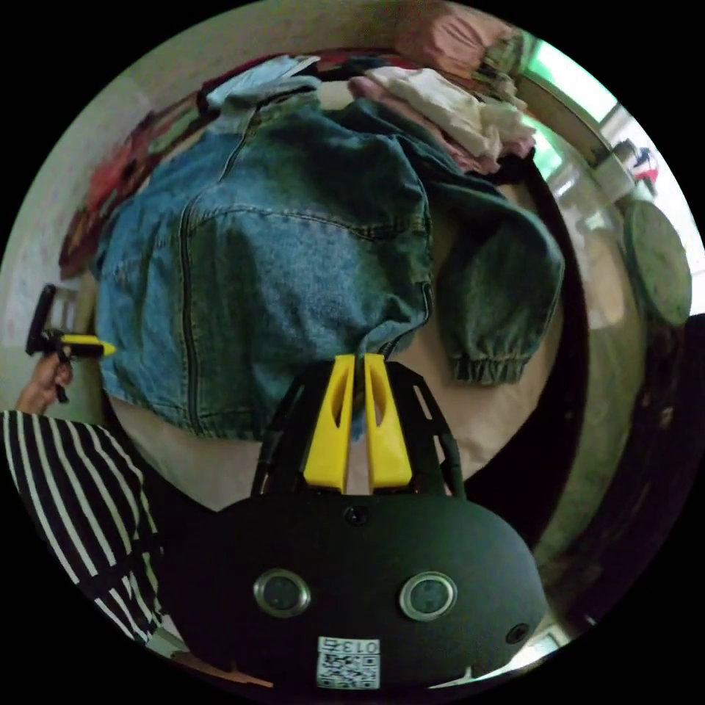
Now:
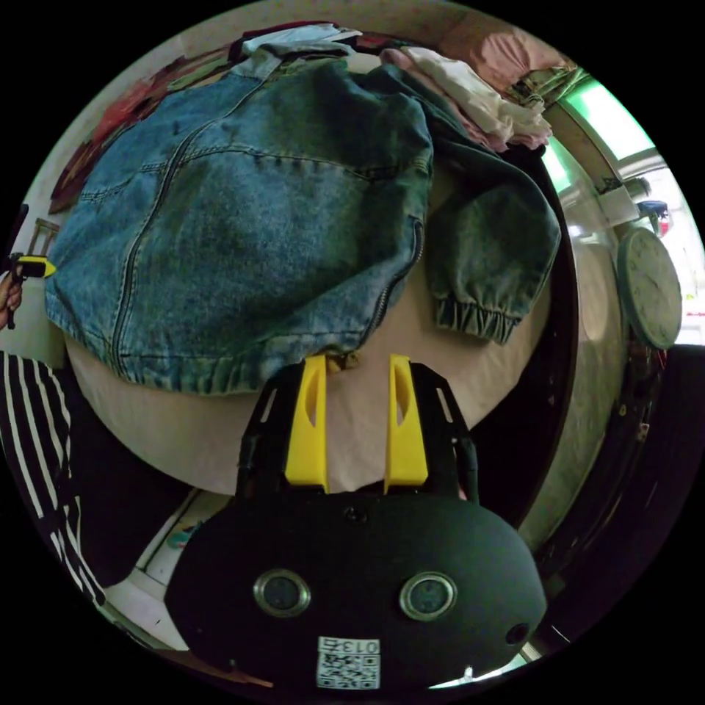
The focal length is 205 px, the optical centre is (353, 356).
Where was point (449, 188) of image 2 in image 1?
[450, 236]
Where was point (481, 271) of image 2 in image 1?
[490, 325]
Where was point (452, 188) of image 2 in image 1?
[452, 235]
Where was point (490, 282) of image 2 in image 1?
[498, 334]
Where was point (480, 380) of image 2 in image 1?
[499, 414]
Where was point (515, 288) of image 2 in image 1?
[523, 331]
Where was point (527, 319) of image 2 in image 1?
[539, 351]
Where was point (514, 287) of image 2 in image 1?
[522, 330]
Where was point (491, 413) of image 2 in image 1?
[513, 439]
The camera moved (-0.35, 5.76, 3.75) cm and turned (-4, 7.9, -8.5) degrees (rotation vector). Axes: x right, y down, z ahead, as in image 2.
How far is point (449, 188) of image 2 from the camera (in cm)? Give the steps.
Match in image 1: (450, 236)
Lens distortion: too large to triangulate
Estimated depth ≈ 18.6 cm
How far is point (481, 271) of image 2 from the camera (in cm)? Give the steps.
Match in image 1: (490, 325)
Lens distortion: too large to triangulate
Estimated depth ≈ 16.9 cm
